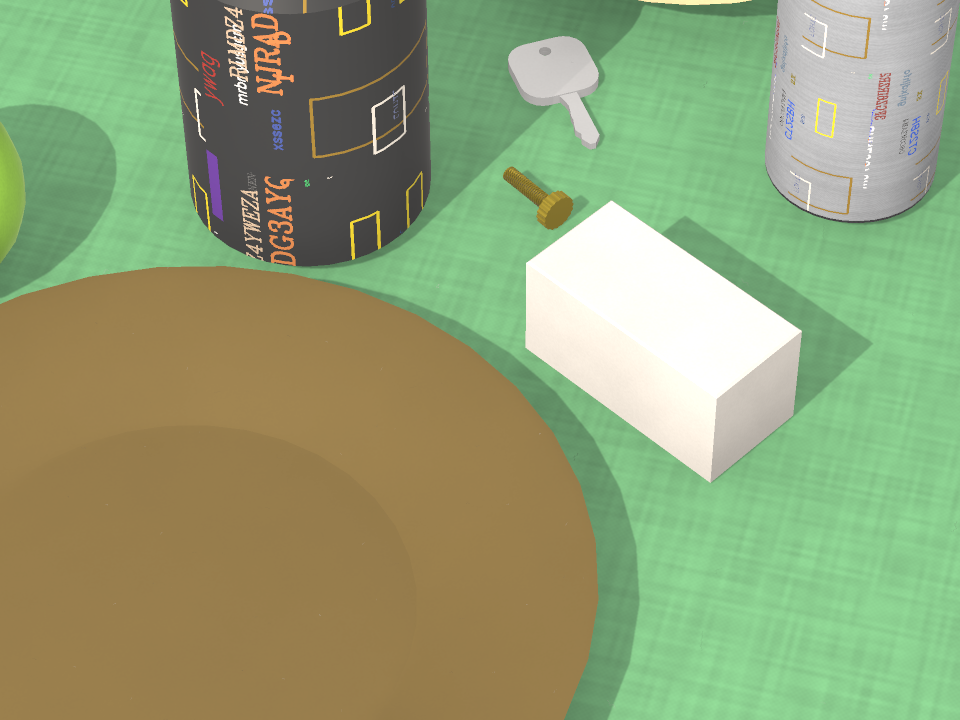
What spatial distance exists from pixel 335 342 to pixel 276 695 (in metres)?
0.120

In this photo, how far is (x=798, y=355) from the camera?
0.885 metres

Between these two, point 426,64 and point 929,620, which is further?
point 426,64

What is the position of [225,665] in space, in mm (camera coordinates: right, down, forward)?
(-69, 83, 842)

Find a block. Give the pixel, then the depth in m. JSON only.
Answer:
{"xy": [661, 340], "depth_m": 0.875}

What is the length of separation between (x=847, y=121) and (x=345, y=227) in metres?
0.152

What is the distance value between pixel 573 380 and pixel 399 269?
70 mm

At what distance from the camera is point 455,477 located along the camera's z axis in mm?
877

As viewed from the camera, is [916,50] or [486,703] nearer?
[486,703]

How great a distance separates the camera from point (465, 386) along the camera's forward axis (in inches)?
35.12

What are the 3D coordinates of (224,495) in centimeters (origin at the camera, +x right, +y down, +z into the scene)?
(-7.2, 3.8, 88.2)

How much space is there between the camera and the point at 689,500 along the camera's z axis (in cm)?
88.5

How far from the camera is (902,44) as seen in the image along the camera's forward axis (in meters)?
0.899

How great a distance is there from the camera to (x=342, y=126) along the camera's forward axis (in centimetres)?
89.9

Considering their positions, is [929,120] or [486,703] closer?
[486,703]

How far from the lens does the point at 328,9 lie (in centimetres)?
86.4

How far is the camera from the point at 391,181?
927 mm

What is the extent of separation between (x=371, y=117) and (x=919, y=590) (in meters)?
0.208
